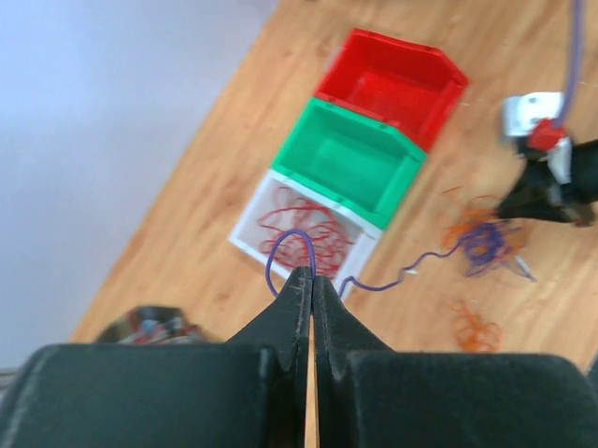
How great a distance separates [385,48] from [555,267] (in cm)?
37.2

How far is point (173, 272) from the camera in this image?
712 mm

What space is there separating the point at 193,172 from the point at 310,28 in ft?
1.09

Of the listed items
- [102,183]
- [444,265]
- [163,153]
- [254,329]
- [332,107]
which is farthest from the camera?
[163,153]

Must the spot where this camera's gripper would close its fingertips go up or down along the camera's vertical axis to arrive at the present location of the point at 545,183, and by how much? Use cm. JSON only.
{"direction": "up", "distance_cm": 5.6}

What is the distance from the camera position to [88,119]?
60.7 centimetres

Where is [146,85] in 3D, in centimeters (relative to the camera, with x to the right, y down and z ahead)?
(-24.3, -22.1, 65.0)

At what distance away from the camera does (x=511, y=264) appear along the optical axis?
0.50m

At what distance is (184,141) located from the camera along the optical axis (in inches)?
29.95

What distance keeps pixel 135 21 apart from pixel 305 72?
0.898 ft

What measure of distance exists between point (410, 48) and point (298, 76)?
0.23 meters

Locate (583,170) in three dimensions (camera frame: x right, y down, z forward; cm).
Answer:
(25.3, -4.8, 34.6)

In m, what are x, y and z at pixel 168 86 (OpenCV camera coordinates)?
(-0.217, -0.230, 0.682)

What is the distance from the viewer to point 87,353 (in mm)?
35

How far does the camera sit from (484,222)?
1.711 feet

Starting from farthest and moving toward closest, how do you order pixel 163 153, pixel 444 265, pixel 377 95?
pixel 163 153 → pixel 377 95 → pixel 444 265

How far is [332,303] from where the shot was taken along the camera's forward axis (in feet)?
0.35

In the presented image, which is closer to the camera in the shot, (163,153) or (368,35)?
(368,35)

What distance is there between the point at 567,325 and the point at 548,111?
27.7cm

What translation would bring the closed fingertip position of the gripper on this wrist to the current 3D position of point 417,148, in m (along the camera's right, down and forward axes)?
(0.154, -0.121, 0.388)

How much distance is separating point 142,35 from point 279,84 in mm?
230

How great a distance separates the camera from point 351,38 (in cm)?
58.6

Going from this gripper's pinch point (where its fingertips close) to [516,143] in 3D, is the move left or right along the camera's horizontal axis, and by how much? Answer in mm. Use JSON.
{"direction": "right", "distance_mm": 171}

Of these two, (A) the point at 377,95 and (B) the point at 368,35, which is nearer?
(B) the point at 368,35

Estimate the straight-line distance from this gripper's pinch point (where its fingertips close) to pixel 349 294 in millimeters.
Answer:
437

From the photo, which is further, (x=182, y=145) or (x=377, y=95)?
(x=182, y=145)

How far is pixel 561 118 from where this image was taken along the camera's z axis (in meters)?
0.31
